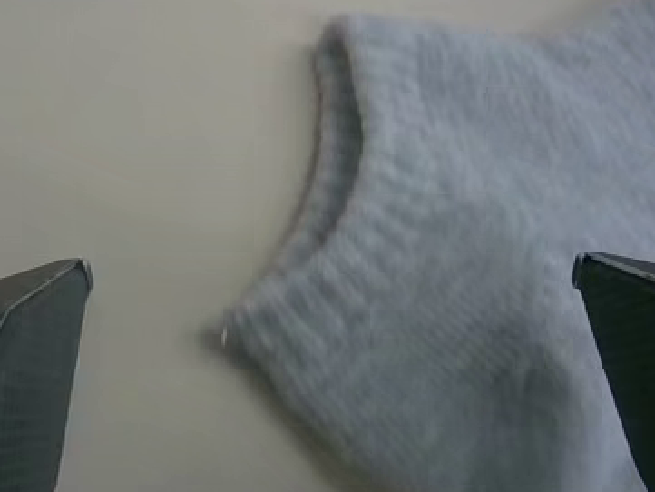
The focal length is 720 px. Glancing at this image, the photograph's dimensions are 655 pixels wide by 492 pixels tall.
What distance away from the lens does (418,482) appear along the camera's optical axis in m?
0.105

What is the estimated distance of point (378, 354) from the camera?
0.106m

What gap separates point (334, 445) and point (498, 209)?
4.9cm

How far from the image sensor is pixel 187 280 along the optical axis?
0.333 feet

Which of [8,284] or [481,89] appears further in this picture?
[481,89]

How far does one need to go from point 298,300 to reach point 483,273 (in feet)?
0.104

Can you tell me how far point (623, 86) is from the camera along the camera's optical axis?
147 mm

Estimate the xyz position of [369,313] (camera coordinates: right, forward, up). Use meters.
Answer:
(0.006, 0.106, -0.010)

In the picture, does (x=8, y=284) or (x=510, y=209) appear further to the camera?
(x=510, y=209)

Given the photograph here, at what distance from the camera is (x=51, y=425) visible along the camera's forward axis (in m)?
0.080

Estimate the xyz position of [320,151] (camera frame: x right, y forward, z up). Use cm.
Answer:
(-0.1, 11.8, 1.6)

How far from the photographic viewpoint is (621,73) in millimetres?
148

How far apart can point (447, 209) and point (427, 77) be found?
26 millimetres

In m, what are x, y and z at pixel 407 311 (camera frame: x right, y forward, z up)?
(0.012, 0.109, -0.010)

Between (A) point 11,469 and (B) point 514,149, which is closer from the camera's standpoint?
(A) point 11,469

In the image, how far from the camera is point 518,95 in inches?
5.36

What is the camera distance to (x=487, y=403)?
4.11 inches

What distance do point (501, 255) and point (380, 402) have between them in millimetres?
32

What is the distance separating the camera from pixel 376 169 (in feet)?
0.369

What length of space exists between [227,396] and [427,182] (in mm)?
47

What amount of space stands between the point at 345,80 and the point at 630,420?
0.221 ft
